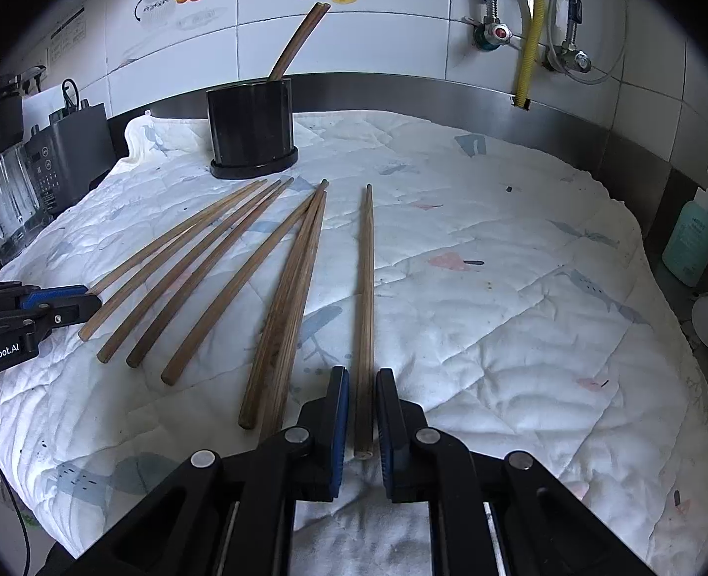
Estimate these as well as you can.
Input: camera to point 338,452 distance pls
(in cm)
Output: 7.2
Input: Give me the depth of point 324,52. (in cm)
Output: 35.6
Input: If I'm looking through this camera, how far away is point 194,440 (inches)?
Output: 3.9
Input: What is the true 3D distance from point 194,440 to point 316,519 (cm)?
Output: 5.7
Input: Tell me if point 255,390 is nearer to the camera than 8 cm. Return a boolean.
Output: False
